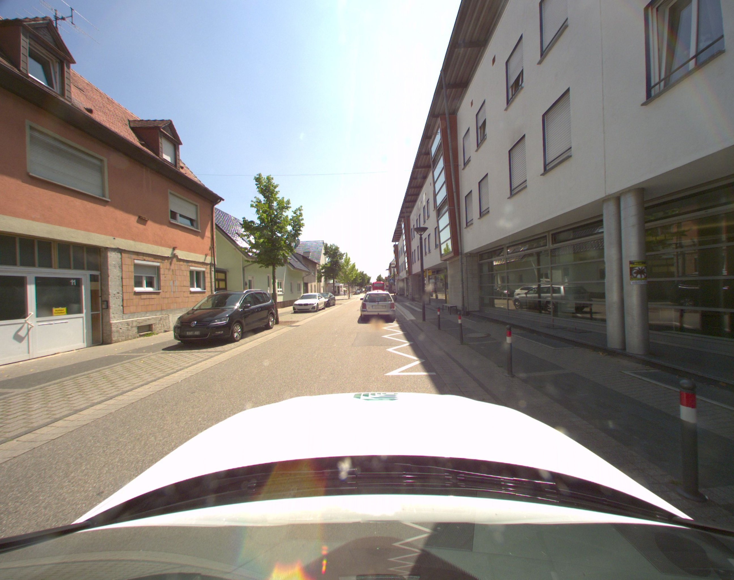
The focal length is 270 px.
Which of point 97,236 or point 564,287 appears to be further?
point 97,236

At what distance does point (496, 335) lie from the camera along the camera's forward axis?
26.1ft

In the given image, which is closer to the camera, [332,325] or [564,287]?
[564,287]

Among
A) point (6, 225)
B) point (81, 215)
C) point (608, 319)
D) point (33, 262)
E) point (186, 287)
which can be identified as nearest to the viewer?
point (608, 319)

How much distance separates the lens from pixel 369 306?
12.7m

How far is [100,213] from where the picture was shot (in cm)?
909

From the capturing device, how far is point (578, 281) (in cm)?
732

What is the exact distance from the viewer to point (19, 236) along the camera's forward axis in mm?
7172

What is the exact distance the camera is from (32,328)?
7.41 m

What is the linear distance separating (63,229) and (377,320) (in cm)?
1127

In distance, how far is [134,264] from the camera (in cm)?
1044

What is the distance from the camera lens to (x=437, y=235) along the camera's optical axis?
19.2 metres

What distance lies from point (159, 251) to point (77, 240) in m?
3.28

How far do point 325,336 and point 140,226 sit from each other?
850 centimetres

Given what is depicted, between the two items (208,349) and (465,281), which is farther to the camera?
(465,281)

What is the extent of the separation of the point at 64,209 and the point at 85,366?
16.3 ft

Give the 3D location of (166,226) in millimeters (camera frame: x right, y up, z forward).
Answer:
(-8956, 2654, 11931)

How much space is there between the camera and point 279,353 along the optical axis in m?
6.95

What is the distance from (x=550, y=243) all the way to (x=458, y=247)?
5363 millimetres

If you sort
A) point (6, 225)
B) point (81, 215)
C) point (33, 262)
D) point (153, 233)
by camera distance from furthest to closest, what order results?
point (153, 233) → point (81, 215) → point (33, 262) → point (6, 225)

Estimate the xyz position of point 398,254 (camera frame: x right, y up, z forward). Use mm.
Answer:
(5193, 6524, 53555)

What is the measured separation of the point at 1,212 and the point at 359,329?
392 inches

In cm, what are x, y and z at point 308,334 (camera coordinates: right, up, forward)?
(-228, -163, 981)
